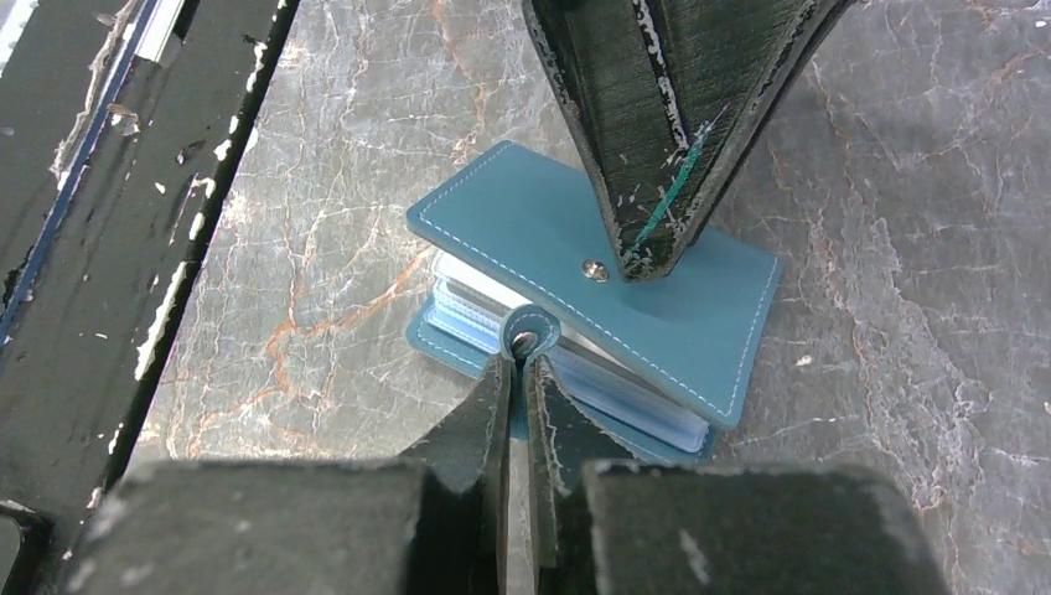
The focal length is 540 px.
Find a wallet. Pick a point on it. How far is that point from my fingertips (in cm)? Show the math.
Where the fingertips would meet: at (517, 359), depth: about 15.0 cm
Wallet: at (651, 356), depth: about 13.8 cm
Ahead = object depth - fingertip depth = 13.8 - 15.0 = -1.2 cm
Right of the fingertips: about 3.5 cm
Down from the fingertips: about -0.2 cm
Total distance = sqrt(ahead^2 + right^2 + down^2) = sqrt((-1.2)^2 + 3.5^2 + (-0.2)^2) = 3.7 cm
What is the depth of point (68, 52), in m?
0.235
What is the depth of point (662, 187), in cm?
12.8
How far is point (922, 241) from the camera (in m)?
0.187
